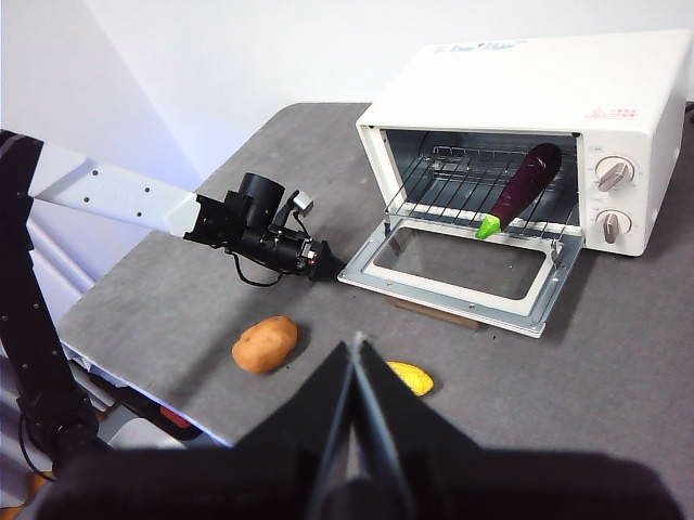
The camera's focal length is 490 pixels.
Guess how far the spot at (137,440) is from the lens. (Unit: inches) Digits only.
26.5

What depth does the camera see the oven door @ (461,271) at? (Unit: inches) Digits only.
27.4

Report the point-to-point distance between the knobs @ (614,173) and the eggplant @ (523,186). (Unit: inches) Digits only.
4.5

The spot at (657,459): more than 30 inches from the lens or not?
No.

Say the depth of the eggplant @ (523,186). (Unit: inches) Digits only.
23.9

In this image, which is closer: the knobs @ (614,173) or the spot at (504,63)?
knobs @ (614,173)

